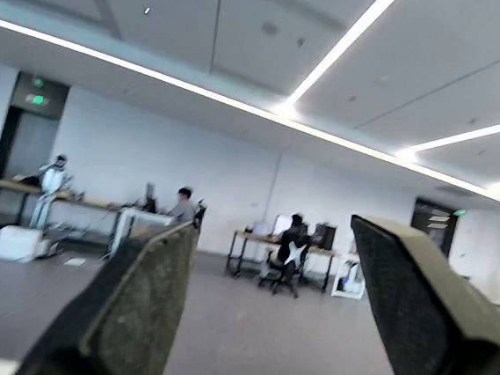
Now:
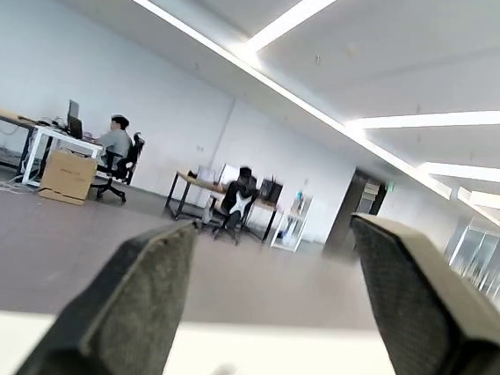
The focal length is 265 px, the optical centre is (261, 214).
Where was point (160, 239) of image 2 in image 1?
on the gripper
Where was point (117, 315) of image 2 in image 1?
on the gripper
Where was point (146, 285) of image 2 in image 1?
on the gripper
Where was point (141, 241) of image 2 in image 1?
on the gripper
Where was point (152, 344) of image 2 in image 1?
on the gripper
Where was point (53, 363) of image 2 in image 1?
on the gripper
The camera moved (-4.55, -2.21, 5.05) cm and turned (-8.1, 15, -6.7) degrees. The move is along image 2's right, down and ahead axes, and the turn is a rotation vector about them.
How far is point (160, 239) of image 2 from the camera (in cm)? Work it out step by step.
Same point in image 1: it moves with the camera, so can't triangulate
Depth by eye ≈ 7.2 cm
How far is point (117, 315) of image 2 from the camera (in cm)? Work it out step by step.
Same point in image 1: it moves with the camera, so can't triangulate
Depth by eye ≈ 5.5 cm
